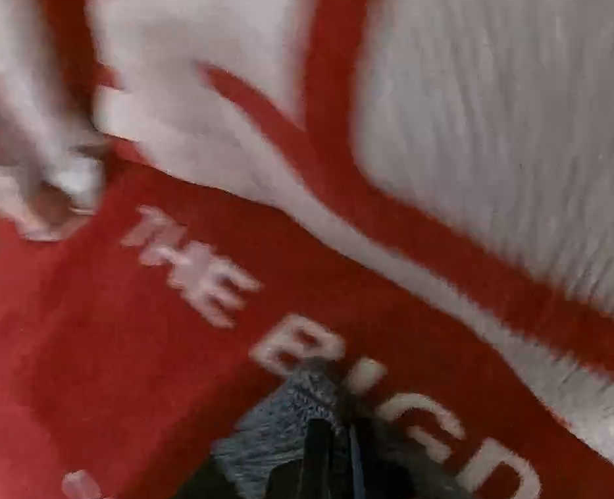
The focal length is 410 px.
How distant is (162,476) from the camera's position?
0.149m

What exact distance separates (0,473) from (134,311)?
198 mm

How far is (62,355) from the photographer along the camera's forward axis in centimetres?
20.5

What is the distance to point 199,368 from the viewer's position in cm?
16.4

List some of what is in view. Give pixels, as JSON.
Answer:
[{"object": "white-and-red blanket", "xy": [543, 78]}]

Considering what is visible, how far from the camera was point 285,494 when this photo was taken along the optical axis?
0.261 feet

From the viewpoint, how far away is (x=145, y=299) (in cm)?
19.2

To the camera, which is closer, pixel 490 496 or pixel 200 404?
pixel 490 496

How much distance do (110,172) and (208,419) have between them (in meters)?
0.168

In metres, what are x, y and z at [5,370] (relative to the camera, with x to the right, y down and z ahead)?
(-0.232, 0.077, 0.235)

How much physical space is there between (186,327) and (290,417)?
0.240ft

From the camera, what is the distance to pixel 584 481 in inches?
3.68

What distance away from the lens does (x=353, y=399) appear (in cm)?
12.9

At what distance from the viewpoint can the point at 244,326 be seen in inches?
6.39

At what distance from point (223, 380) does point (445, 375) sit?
0.288ft

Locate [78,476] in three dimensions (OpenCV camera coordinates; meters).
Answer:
(-0.129, 0.116, 0.171)

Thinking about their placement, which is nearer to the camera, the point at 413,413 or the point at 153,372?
the point at 413,413
